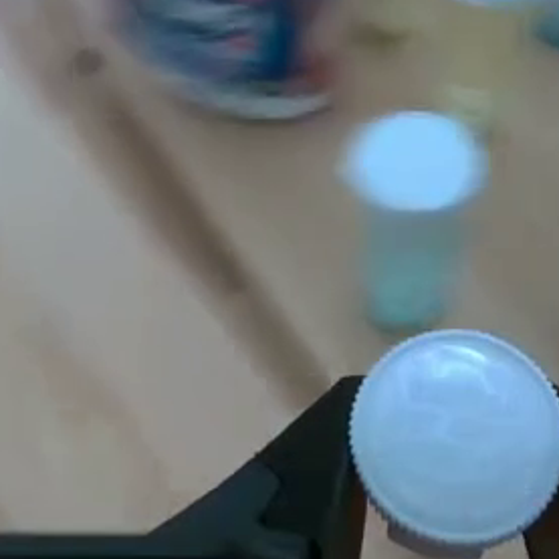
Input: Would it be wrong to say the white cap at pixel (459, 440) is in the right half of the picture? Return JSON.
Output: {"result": "no"}
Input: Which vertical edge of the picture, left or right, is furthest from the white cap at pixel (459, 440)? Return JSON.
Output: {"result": "left"}
